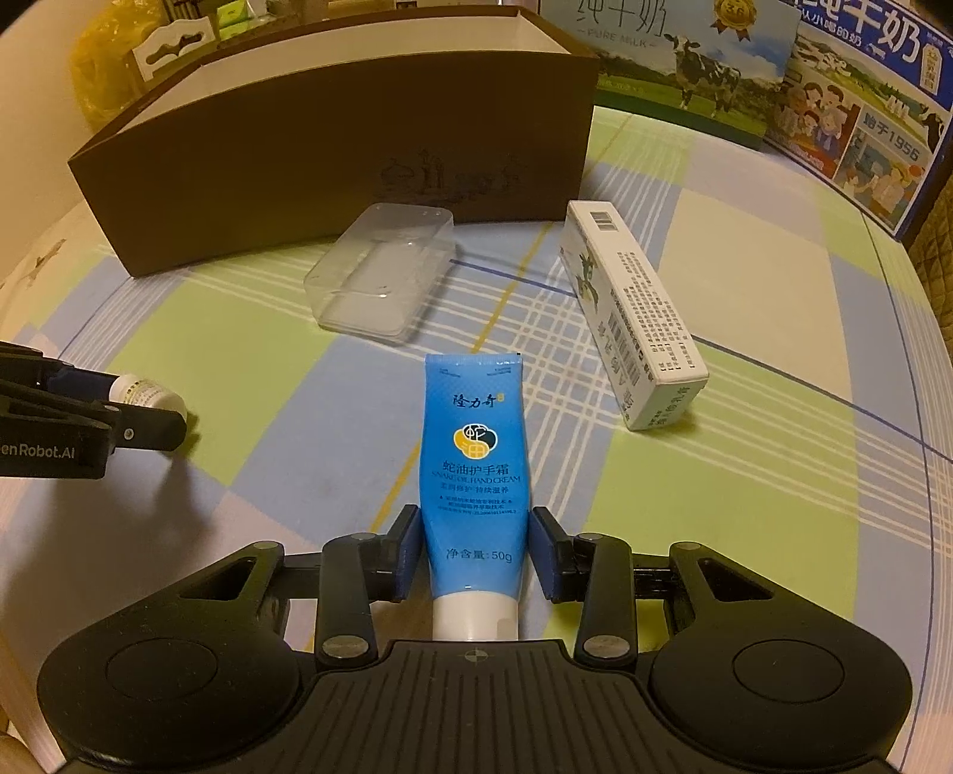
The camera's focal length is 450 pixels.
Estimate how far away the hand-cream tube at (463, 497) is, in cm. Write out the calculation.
Real size ≈ 3.6 cm
Edge pixels: (420, 498), (529, 497)
Apparent size = √((529 − 420)² + (498 − 497)²) = 109 px
Distance = focal length × real size ÷ apparent size = 450 × 3.6 ÷ 109 = 14.9 cm
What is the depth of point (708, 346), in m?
0.221
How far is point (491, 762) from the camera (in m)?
0.038
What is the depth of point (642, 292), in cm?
18.7
